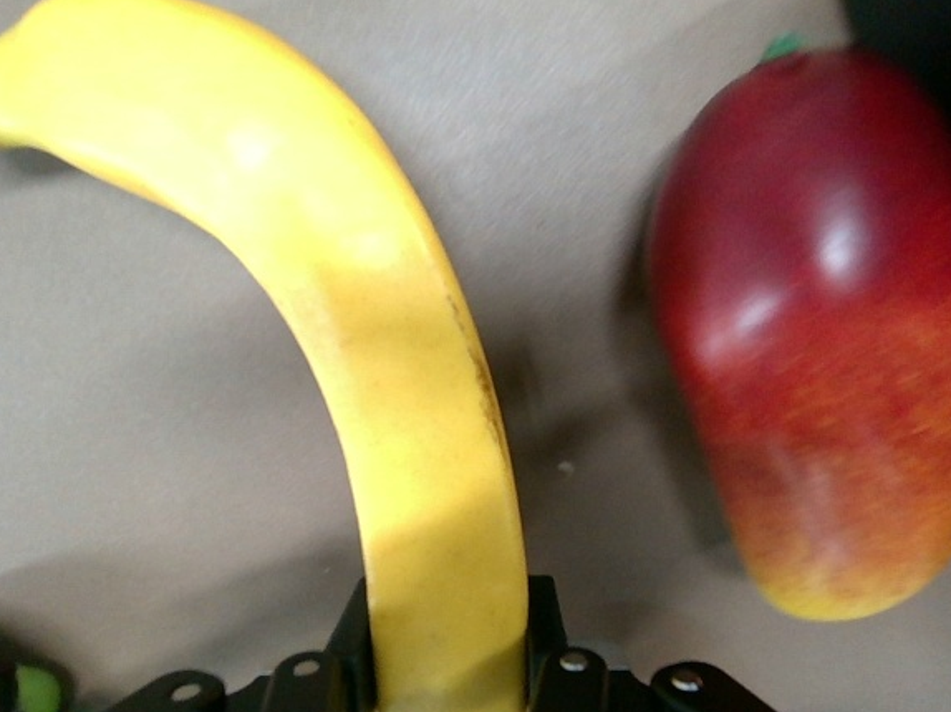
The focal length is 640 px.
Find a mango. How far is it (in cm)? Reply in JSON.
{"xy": [832, 322], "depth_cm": 10.8}
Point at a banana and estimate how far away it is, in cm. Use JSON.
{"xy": [411, 398], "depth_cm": 12.5}
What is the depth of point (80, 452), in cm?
16.1
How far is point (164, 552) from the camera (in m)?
0.17
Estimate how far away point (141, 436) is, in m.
0.16
